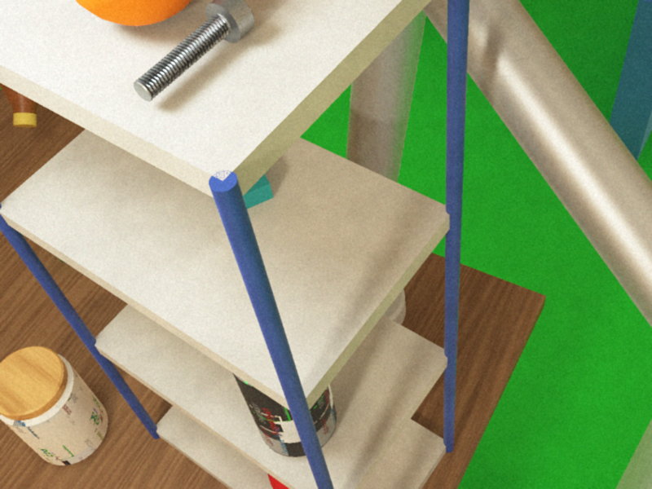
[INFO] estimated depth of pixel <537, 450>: 159.1 cm
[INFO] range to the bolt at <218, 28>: 32.2 cm
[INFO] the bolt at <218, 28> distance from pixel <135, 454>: 65.8 cm
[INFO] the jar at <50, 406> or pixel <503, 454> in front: the jar at <50, 406>
